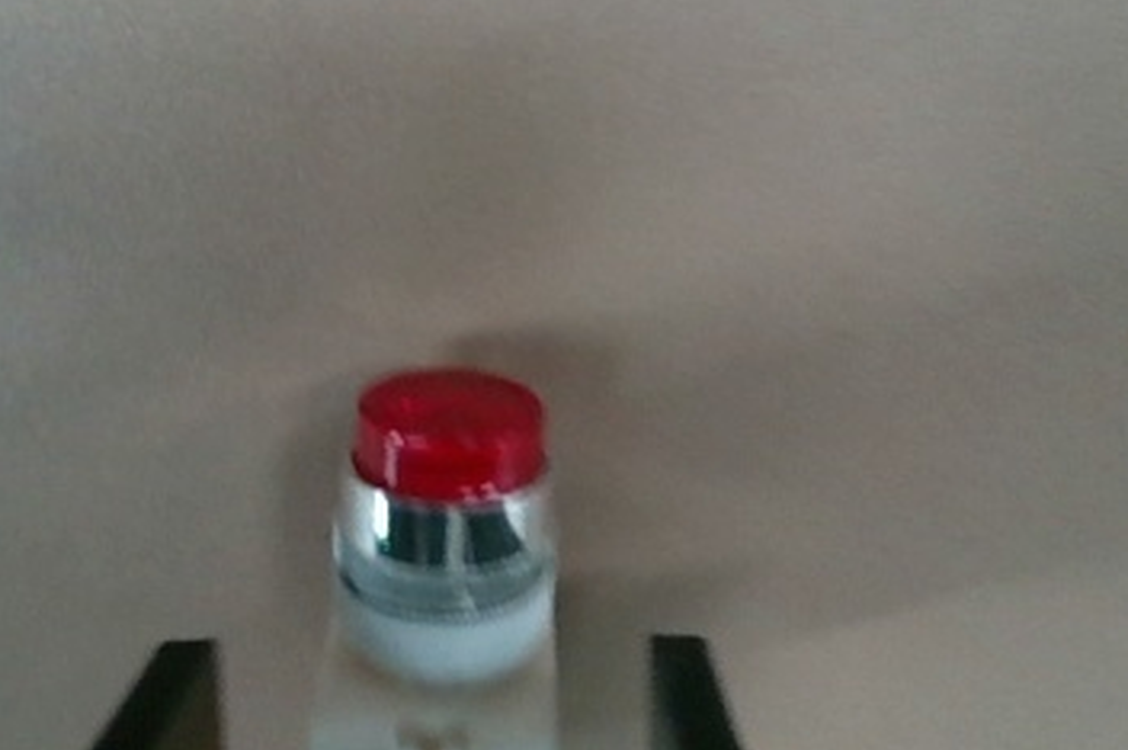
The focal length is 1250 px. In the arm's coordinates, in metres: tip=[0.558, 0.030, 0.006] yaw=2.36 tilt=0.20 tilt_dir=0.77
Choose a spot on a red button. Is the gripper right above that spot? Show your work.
Red button: pixel (437, 604)
Where the gripper would land: (435, 701)
Gap right in the image ≈ 0.002 m
Gap up in the image ≈ 0.023 m
Image right, in the arm's axes = (cos(yaw), sin(yaw)) = (cos(2.36), sin(2.36)) = (-0.710, 0.704)
Image up, in the arm's axes = (-sin(yaw), cos(yaw)) = (-0.704, -0.710)
Move = gap right * image right + gap up * image up = 0.002 * (-0.710, 0.704) + 0.023 * (-0.704, -0.710) = (-0.018, -0.015) m
Goal = tip + move = (0.558, 0.030) + (-0.018, -0.015) = (0.540, 0.015) m
Length of the move = sqrt((-0.018)^2 + (-0.015)^2) = 0.023 m
Lined up (within 0.02 m)? 0.023 >= 0.02, so no
